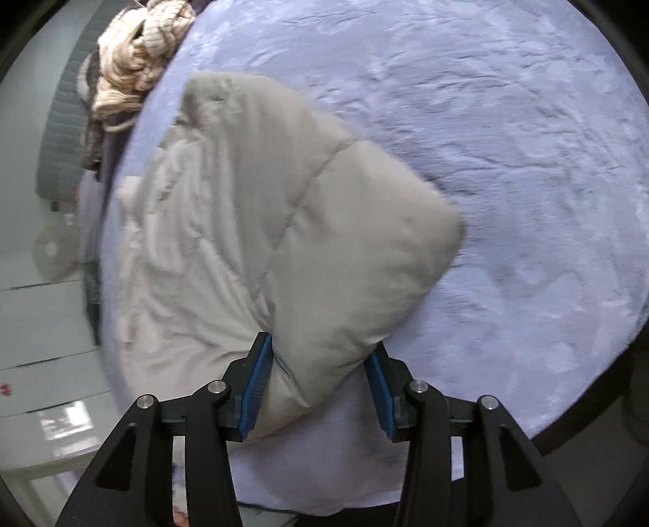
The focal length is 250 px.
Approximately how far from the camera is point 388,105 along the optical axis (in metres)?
0.14

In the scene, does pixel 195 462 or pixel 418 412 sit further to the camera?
pixel 418 412

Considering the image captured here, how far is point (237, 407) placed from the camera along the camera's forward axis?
6.9cm

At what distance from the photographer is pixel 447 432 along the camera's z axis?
2.02 inches

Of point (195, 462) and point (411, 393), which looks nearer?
point (195, 462)

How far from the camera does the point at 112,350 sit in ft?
2.08

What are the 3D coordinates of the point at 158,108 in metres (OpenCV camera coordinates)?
(-0.349, -0.363, 0.364)

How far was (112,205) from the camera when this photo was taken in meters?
0.55

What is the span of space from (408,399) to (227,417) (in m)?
0.06

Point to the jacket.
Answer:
(324, 226)

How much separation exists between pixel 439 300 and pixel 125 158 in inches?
31.59

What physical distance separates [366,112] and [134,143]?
0.66 meters

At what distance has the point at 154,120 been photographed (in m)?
0.37

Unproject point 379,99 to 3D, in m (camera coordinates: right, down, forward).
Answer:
(0.042, -0.125, 0.140)

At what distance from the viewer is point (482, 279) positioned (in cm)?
9.9

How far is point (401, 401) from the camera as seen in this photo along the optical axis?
70 millimetres

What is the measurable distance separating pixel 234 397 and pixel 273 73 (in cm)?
28.5
